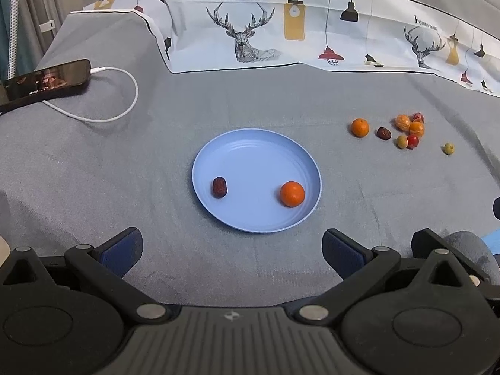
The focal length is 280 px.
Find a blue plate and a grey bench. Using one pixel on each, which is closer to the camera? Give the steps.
Blue plate: pixel (242, 153), depth ~ 45.6 cm
Grey bench: pixel (94, 176), depth ~ 29.1 cm
Comparison: 29.1 < 45.6
Closer to the camera: grey bench
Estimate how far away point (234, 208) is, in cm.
39.2
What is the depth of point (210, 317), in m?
0.058
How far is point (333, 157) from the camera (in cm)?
47.2
